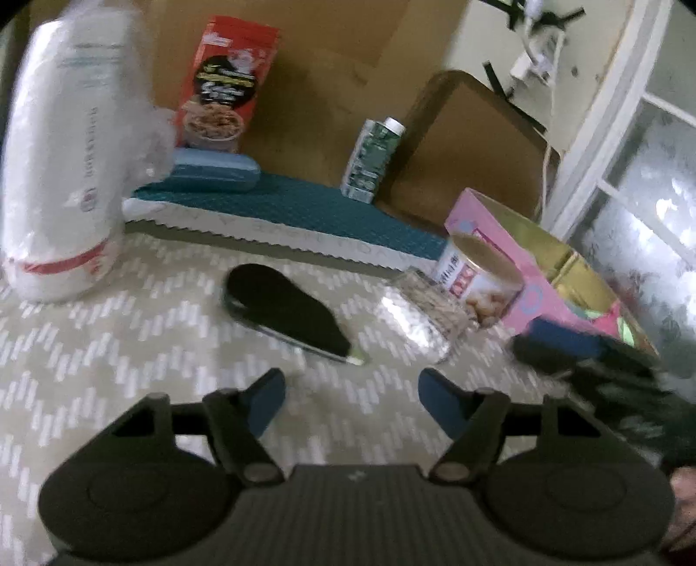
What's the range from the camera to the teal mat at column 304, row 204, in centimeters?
36.1 cm
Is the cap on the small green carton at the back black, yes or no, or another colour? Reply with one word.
White
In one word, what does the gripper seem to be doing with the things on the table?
Grasping
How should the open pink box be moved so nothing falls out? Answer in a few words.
Keep it upright and level
